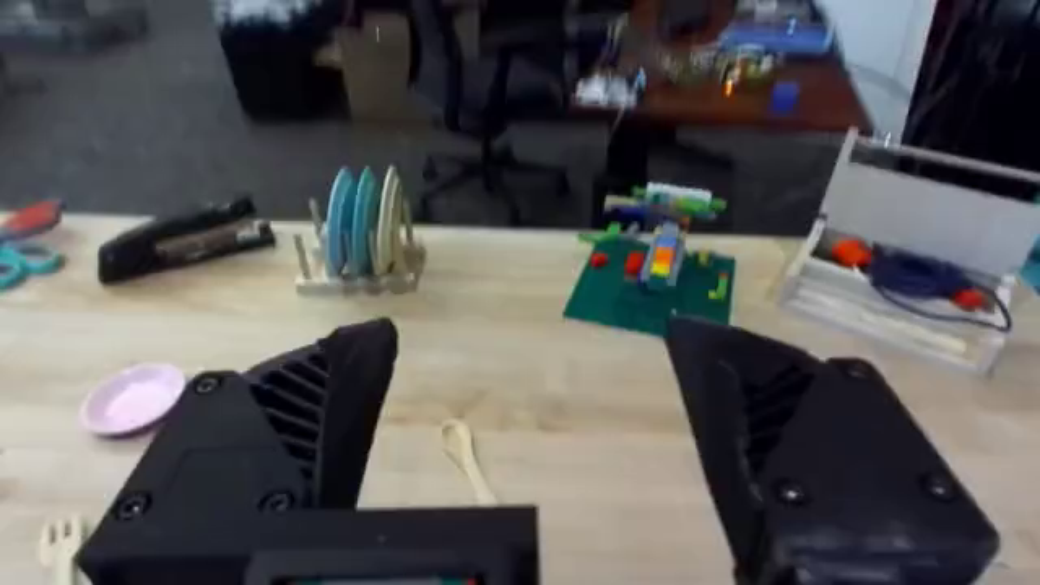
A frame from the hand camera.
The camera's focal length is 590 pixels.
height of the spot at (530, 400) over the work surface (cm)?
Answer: About 0.0 cm
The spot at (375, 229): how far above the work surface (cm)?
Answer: About 7.3 cm
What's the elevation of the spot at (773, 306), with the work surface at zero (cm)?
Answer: About 0.0 cm
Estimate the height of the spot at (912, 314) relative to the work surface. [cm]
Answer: About 1.8 cm
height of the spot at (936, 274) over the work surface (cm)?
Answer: About 5.3 cm
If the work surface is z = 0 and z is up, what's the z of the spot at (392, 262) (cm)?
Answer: About 2.5 cm
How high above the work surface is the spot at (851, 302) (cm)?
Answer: About 1.5 cm
